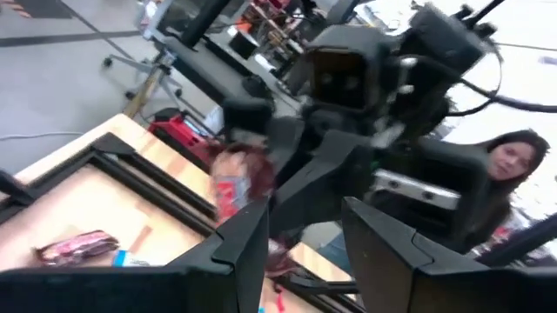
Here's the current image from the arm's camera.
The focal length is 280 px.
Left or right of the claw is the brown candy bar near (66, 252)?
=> left
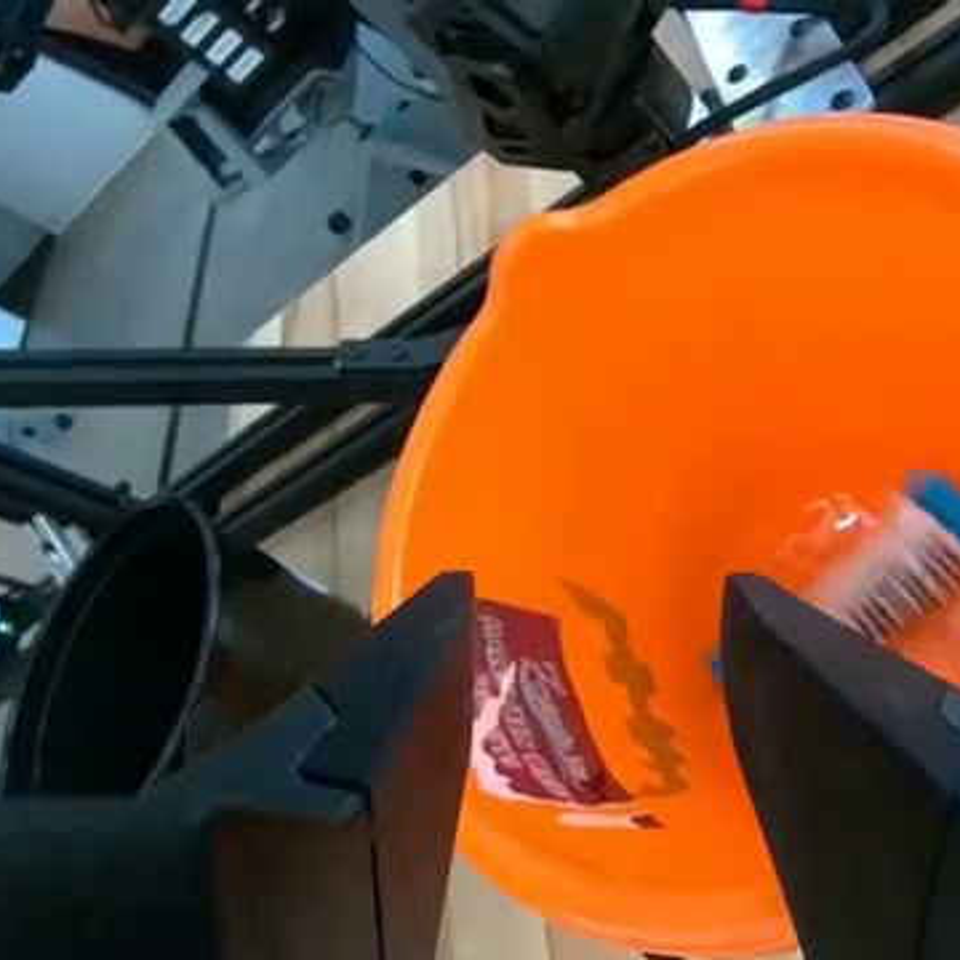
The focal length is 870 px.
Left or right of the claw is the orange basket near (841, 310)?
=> right
